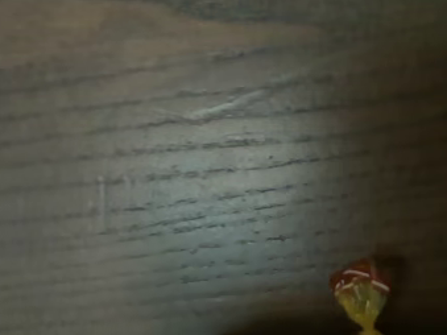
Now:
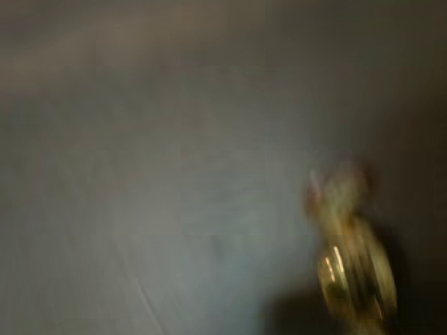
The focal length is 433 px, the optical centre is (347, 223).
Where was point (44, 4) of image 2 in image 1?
out of view
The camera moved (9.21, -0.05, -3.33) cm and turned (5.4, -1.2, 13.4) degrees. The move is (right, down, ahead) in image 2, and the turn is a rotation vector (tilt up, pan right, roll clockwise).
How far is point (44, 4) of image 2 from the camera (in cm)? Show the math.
In image 1: out of view, so can't triangulate
Depth ~ 12.7 cm
